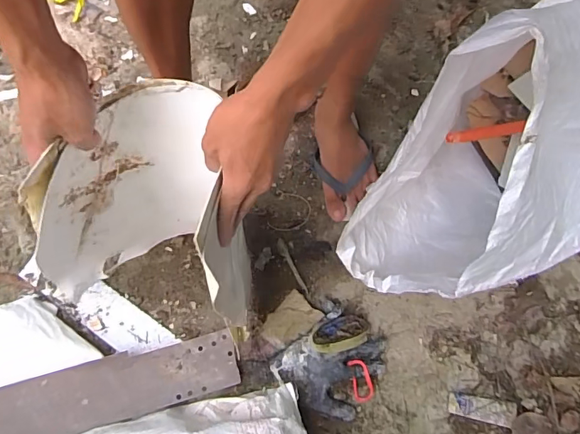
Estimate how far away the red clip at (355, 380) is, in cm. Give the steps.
Opposite edges: (357, 359), (365, 402)
True size ≈ 6.7 cm
Apparent size = √((365 − 357)² + (402 − 359)²) = 44 px
Focal length ≈ 450 px
Depth = focal length × true size ÷ apparent size = 450 × 6.7 ÷ 44 = 68.5 cm
